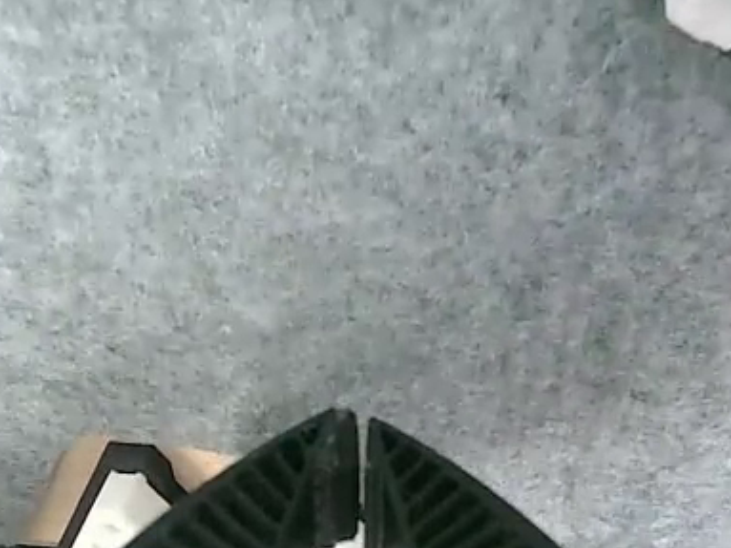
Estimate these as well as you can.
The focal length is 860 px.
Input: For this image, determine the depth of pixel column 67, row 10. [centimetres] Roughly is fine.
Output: 17 cm
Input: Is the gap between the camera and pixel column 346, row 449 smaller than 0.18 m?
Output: yep
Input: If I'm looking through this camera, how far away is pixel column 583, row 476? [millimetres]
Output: 220 mm
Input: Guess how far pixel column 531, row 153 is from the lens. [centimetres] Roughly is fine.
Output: 17 cm
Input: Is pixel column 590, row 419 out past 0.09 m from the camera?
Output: yep
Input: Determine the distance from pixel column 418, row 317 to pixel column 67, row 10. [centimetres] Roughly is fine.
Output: 10 cm
